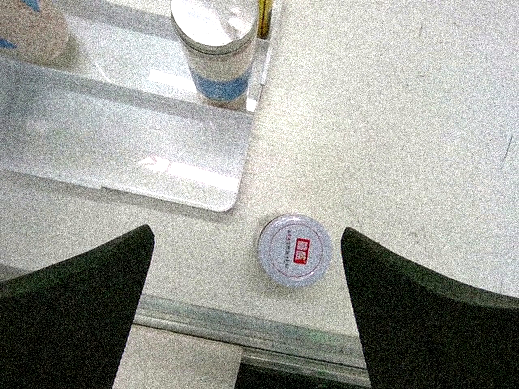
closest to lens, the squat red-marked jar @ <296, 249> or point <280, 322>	the squat red-marked jar @ <296, 249>
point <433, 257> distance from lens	37 cm
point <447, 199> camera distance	37 cm
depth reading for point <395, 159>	37 cm
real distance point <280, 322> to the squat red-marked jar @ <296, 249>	14 cm
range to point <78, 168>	34 cm
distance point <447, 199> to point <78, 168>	42 cm
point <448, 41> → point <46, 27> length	44 cm
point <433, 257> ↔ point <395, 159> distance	12 cm
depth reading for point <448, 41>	37 cm
